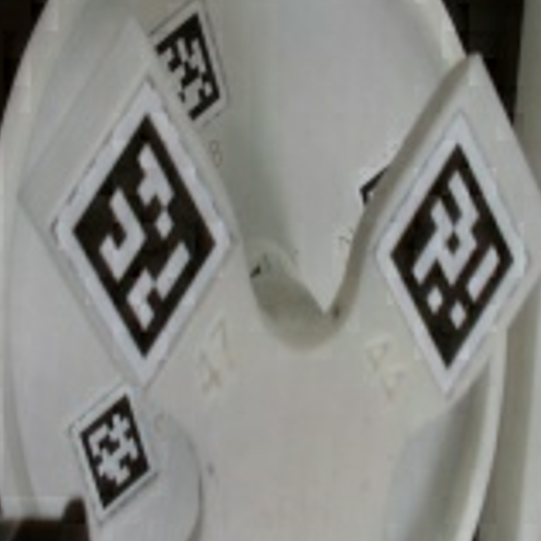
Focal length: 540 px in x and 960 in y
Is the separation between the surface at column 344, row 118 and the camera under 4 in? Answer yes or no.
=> no
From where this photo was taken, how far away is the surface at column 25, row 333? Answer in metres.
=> 0.207 m
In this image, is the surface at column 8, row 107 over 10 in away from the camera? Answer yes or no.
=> no
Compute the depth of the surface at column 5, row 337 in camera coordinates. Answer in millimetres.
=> 201 mm
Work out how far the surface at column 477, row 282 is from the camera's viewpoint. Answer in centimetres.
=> 11.2 cm
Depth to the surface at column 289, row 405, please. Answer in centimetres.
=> 10.9 cm
